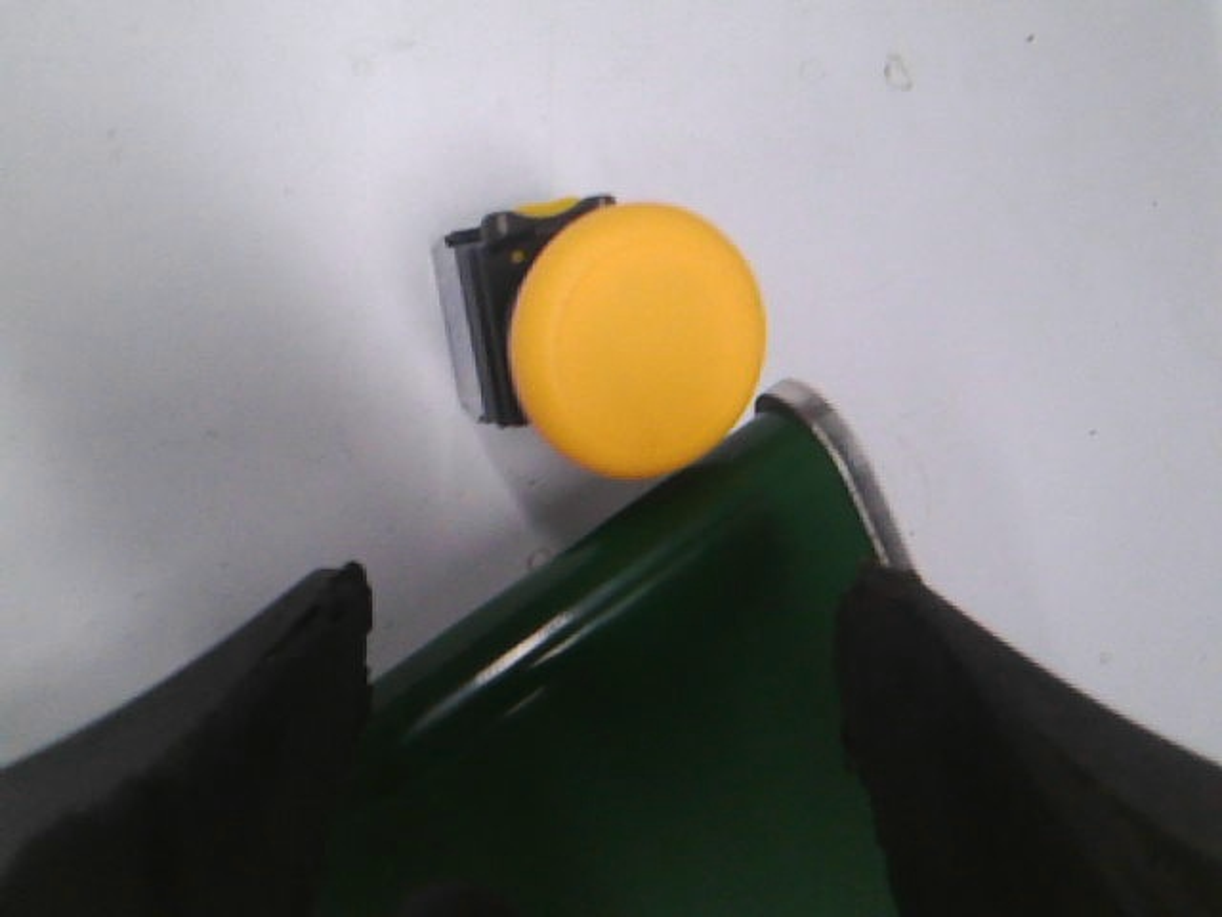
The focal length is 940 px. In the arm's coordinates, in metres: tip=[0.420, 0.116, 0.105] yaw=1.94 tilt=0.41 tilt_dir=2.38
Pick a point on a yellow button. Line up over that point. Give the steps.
Yellow button: pixel (638, 314)
Spot straight below the gripper: (524, 587)
Gap right in the picture: about 0.012 m
Gap up in the picture: about 0.044 m
Picture right, in the arm's axes = (cos(yaw), sin(yaw)) = (cos(1.94), sin(1.94)) = (-0.361, 0.933)
Picture up, in the arm's axes = (-sin(yaw), cos(yaw)) = (-0.933, -0.361)
Move = gap right * picture right + gap up * picture up = 0.012 * (-0.361, 0.933) + 0.044 * (-0.933, -0.361) = (-0.045, -0.005) m
Target = tip + move = (0.420, 0.116) + (-0.045, -0.005) = (0.375, 0.111) m
Distance to move = sqrt((-0.045)^2 + (-0.005)^2) = 0.045 m
Lined up before the move (within 0.02 m)? 0.045 >= 0.02, so no
